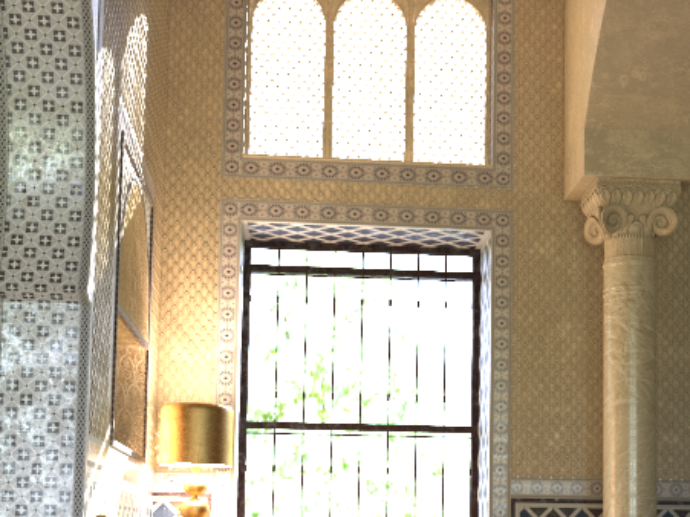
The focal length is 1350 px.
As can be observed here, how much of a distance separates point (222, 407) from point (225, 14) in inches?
183

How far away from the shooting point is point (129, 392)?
534 inches

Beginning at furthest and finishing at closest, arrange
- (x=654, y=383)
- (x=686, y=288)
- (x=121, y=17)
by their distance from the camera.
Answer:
1. (x=686, y=288)
2. (x=654, y=383)
3. (x=121, y=17)

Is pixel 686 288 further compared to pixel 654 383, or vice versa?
pixel 686 288

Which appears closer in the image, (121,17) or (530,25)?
(121,17)

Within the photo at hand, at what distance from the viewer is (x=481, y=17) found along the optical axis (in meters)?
16.3

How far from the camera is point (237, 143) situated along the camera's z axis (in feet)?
50.9

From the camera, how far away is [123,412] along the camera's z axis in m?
13.4

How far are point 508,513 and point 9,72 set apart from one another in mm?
7456

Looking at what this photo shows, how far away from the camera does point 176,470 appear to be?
1473 cm

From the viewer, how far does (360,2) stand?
16250 mm

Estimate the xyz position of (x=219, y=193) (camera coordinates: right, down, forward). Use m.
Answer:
(-1.38, -0.70, 15.41)

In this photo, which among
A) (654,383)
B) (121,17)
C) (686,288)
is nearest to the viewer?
(121,17)

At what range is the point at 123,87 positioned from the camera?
11922mm

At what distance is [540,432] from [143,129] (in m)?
5.39

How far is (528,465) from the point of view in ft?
48.8

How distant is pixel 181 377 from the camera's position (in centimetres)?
1496

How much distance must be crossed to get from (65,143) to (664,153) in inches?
274

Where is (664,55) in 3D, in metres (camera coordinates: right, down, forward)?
(3.31, -2.09, 14.15)

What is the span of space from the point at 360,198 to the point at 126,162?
151 inches

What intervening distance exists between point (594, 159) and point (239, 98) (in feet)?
13.3

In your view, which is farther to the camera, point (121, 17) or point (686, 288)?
point (686, 288)

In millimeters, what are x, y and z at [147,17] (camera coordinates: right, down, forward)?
(-1879, -2290, 13667)
